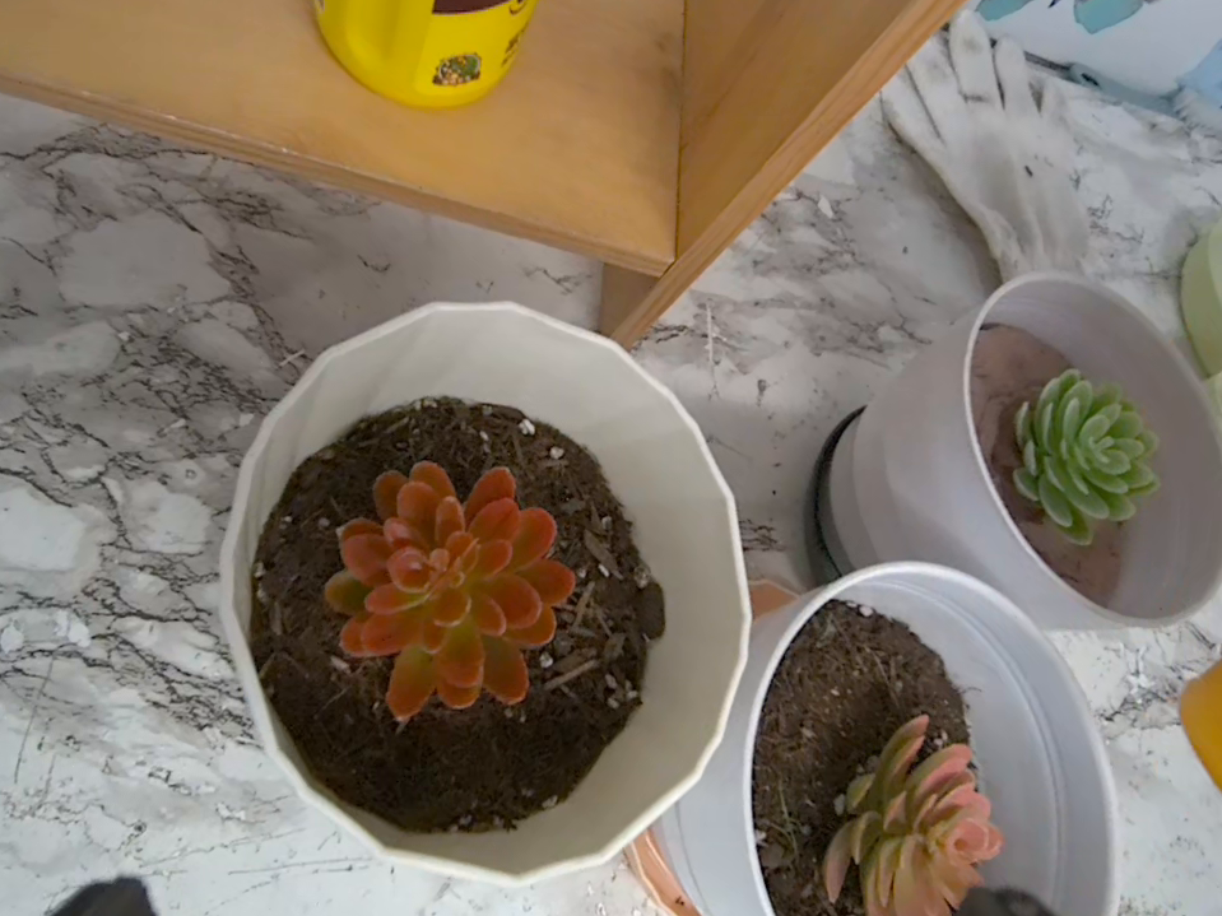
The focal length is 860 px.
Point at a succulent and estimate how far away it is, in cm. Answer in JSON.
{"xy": [450, 585], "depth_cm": 22.4}
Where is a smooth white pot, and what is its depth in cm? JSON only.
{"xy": [483, 352], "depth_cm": 25.5}
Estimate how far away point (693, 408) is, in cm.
40.1
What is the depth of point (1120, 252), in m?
0.546
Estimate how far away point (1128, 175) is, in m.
0.574
